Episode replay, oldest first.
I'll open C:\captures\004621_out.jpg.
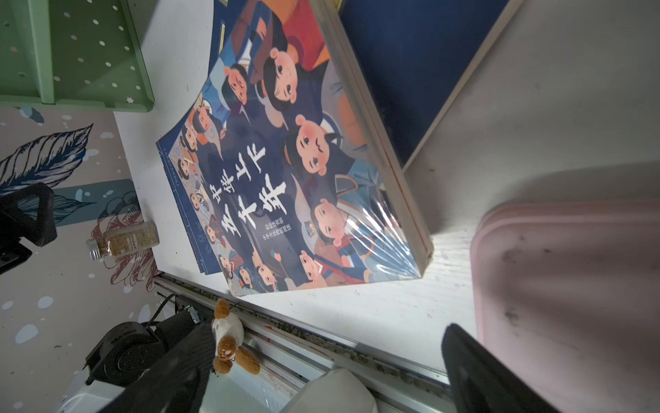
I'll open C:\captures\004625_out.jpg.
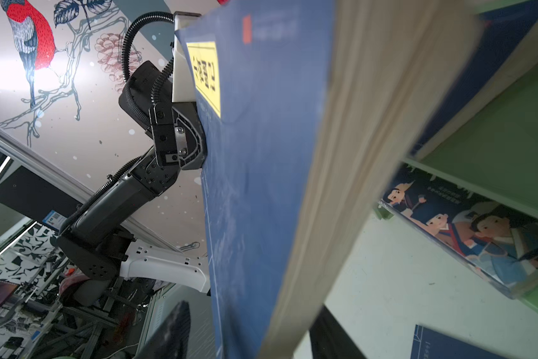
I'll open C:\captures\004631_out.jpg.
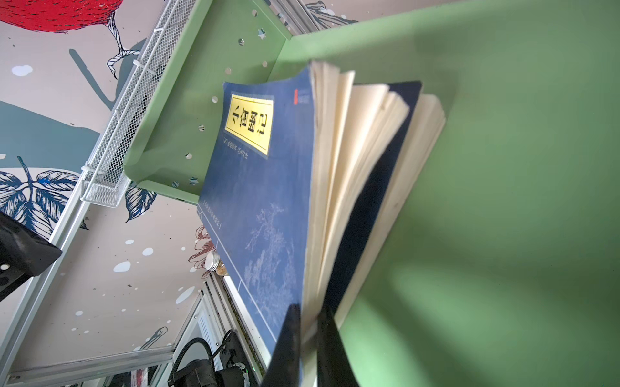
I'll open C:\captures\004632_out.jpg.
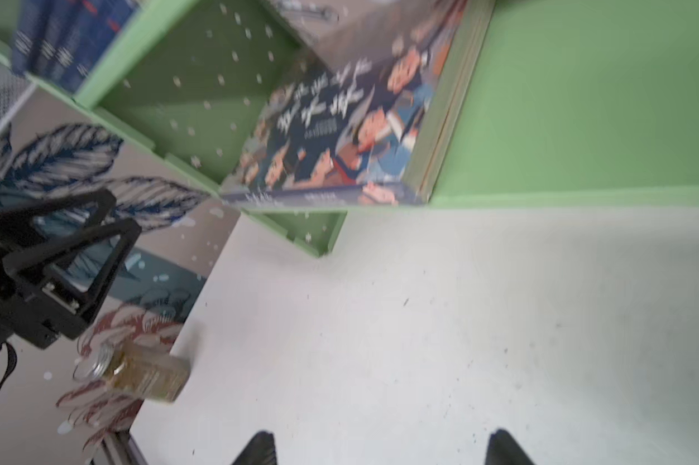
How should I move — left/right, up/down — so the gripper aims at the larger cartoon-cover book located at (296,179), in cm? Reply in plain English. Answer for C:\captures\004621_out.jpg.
1.9 cm to the left and 3.2 cm up, then it's aligned.
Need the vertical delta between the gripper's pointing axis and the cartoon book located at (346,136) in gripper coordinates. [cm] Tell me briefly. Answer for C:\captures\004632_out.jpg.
Approximately 2.7 cm up.
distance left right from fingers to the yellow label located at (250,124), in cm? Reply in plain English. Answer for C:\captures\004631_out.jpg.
For the yellow label located at (250,124): 4.2 cm to the left.
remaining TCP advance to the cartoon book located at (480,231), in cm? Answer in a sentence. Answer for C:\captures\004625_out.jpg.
That'd be 11.7 cm.
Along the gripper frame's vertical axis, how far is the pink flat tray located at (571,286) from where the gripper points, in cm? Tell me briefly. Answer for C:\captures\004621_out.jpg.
Estimate: 2.1 cm up.
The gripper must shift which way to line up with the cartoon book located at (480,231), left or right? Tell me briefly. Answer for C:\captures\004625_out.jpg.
Going by the photo, right.
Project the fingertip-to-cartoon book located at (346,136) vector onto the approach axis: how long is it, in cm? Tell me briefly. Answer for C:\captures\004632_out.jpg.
Roughly 19.3 cm.
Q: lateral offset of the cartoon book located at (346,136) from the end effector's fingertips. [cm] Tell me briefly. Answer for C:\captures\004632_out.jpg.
Approximately 2.1 cm to the left.
